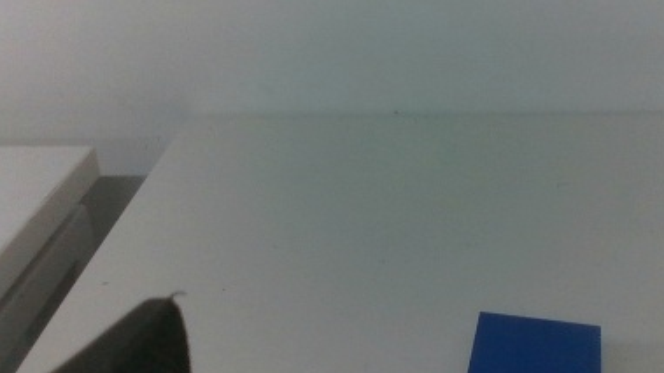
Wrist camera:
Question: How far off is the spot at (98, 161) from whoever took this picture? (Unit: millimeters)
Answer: 634

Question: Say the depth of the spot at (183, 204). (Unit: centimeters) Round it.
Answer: 54

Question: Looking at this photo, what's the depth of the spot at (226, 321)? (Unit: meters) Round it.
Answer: 0.43

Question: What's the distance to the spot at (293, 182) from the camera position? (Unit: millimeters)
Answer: 552

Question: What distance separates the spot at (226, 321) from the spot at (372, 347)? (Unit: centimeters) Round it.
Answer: 8

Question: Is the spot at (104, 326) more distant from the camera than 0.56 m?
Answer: no

